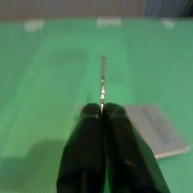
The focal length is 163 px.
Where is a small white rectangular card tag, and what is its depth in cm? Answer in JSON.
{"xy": [158, 130], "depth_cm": 14.8}
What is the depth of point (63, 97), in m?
0.181
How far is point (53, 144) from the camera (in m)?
0.144
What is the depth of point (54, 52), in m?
0.241
